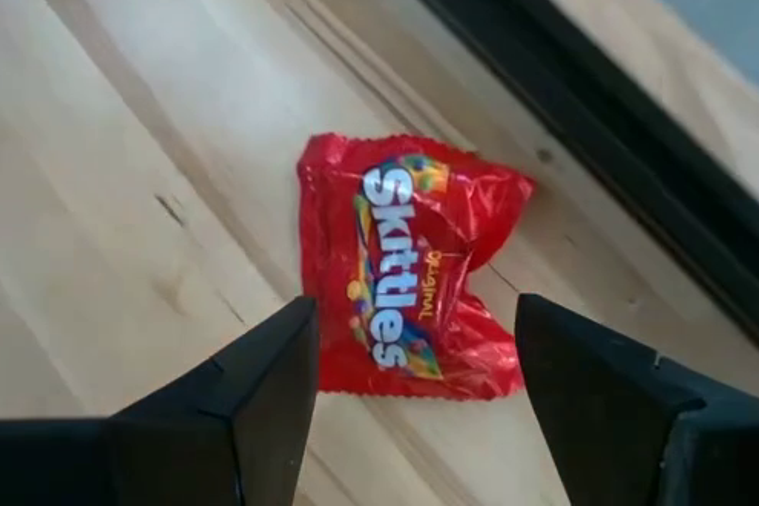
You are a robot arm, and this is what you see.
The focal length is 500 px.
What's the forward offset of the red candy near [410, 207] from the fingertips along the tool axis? 3.4 centimetres
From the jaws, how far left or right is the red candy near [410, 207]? left: 0.2 centimetres
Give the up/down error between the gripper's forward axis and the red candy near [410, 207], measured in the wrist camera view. up: 1.4 centimetres
